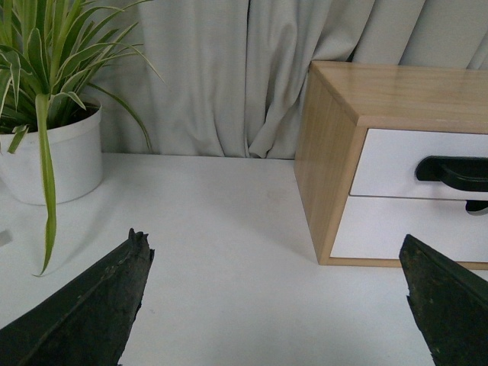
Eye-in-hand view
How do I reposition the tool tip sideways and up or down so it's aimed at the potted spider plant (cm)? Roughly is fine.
left 26cm; up 3cm
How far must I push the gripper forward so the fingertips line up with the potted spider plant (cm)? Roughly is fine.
36cm
